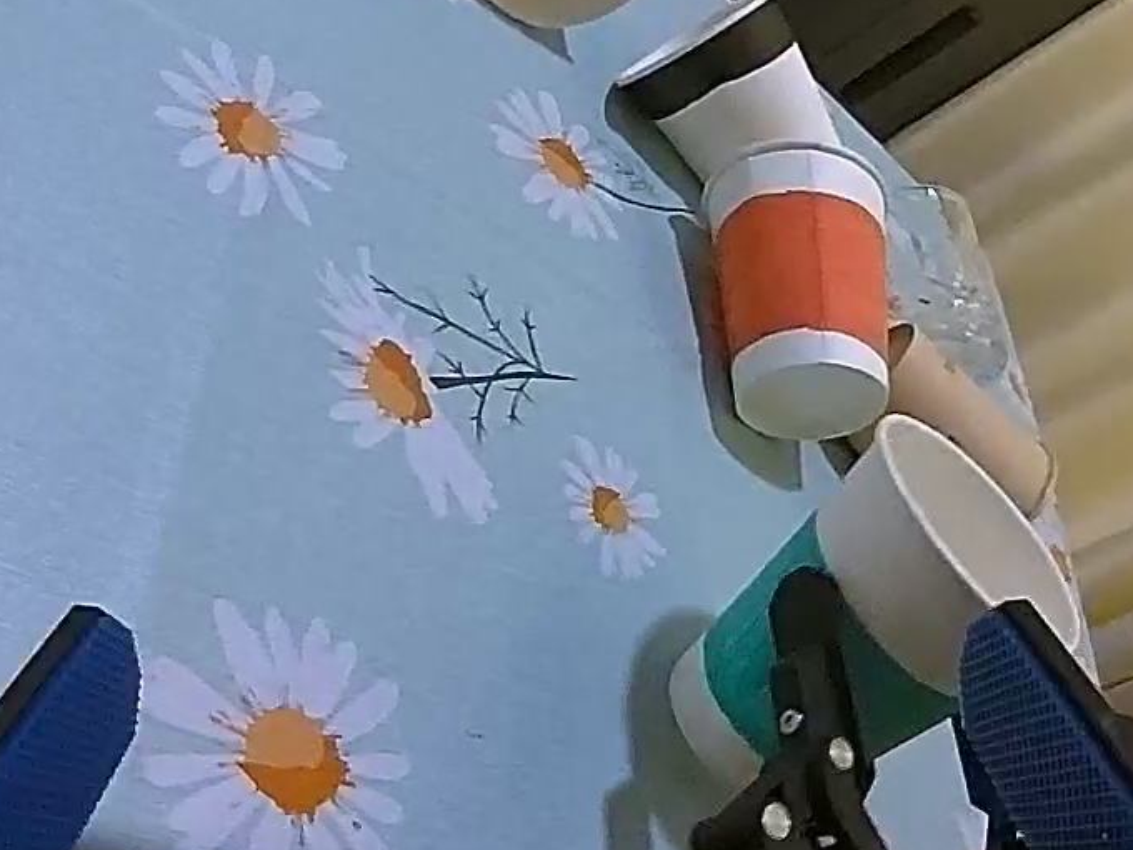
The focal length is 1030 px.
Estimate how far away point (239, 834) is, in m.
0.166
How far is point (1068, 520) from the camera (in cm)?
107.2
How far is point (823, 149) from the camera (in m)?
0.370
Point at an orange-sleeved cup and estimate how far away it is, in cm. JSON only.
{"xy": [797, 219], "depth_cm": 35.8}
